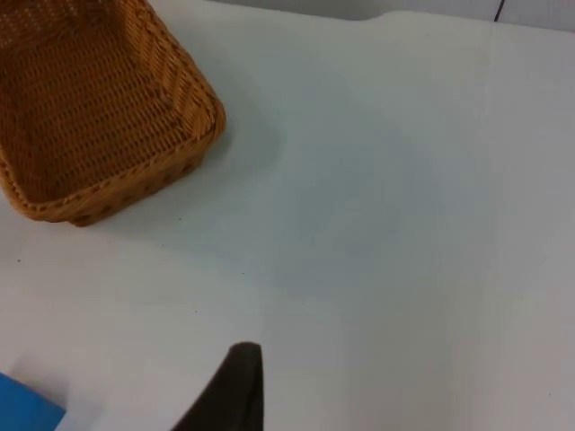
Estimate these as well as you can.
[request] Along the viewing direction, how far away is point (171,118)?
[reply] Roughly 557 millimeters from the viewpoint.
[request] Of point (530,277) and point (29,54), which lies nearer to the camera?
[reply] Point (530,277), I think.
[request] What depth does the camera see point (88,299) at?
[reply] 478 millimeters from the camera.
